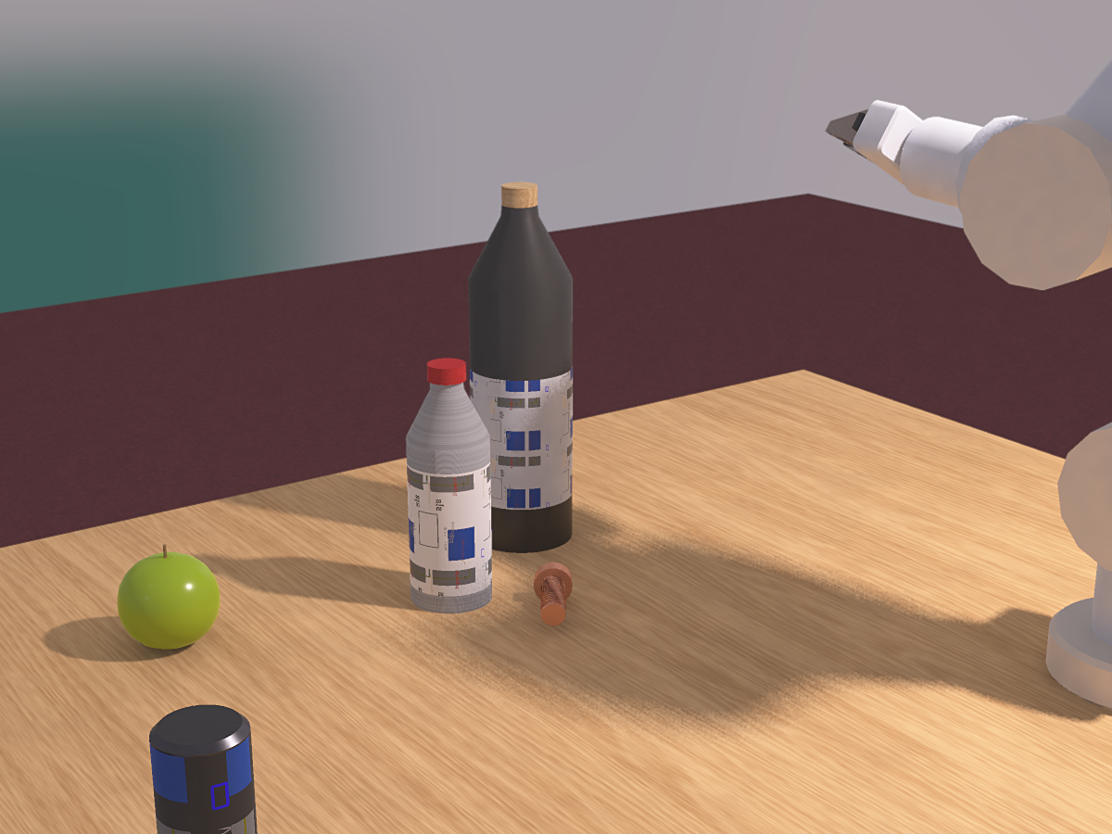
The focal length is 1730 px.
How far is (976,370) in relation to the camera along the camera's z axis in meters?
4.90

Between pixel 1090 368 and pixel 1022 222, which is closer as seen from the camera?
pixel 1022 222

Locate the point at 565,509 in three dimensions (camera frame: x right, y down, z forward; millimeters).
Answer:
(8, 80, 1497)

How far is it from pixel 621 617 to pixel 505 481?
0.578 ft

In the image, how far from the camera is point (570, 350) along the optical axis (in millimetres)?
1463

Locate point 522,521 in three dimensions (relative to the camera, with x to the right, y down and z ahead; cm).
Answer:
(-2.9, 8.9, 147.7)

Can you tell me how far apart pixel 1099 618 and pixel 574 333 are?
4079 mm

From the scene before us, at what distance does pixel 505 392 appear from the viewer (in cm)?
144.3

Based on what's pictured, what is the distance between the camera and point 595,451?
1.74 metres

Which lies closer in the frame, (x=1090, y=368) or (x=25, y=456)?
(x=25, y=456)

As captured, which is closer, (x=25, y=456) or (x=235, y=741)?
(x=235, y=741)

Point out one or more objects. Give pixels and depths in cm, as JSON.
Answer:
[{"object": "bottle", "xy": [448, 497], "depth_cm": 133.8}]

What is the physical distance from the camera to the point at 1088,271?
1107 millimetres

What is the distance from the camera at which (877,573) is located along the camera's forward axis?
1.44m

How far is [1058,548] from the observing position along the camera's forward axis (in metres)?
1.50

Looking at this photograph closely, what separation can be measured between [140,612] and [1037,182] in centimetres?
70.2

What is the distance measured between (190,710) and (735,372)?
4019 millimetres

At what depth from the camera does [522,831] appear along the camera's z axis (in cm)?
106.5
